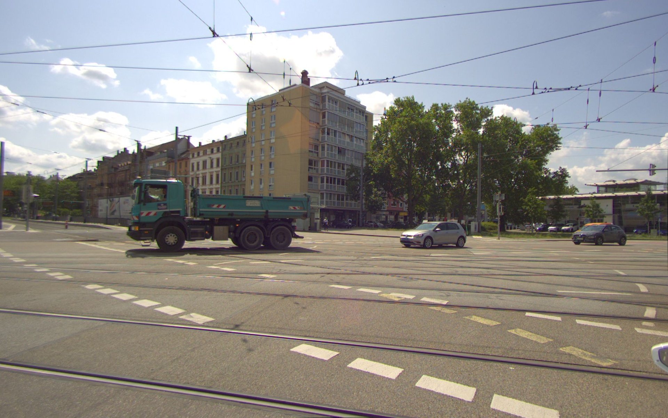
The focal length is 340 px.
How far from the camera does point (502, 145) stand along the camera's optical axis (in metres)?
49.8

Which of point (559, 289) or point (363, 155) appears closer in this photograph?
point (559, 289)

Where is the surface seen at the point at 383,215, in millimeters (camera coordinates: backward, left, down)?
(-75713, -10354, 878)

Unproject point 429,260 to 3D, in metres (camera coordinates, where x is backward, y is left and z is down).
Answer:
(-11.61, -3.15, 1.59)

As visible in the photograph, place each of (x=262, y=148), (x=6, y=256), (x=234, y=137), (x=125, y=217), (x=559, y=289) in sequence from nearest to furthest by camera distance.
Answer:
(x=559, y=289), (x=6, y=256), (x=125, y=217), (x=262, y=148), (x=234, y=137)

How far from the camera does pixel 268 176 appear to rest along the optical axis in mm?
62167

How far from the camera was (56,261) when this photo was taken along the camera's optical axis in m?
9.94

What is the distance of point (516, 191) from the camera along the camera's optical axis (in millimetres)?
51599

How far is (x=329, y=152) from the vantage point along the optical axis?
5999cm

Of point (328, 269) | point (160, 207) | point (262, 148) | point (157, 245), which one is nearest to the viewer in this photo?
point (328, 269)

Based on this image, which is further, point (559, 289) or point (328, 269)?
point (328, 269)

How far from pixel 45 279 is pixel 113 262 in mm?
2613

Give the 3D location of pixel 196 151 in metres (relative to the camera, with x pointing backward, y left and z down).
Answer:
(-79.79, 32.77, -13.50)

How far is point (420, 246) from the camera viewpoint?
17580 millimetres

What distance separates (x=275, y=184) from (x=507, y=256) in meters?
50.3

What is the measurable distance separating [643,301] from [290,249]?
37.6 feet

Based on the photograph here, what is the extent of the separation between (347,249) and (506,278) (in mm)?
7598

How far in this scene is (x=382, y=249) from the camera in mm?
15550

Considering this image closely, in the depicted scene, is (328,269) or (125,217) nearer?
(328,269)

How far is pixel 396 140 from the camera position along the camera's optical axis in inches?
2053

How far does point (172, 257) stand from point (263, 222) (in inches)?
218

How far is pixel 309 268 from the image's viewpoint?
942 cm

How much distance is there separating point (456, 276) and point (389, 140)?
47486 millimetres
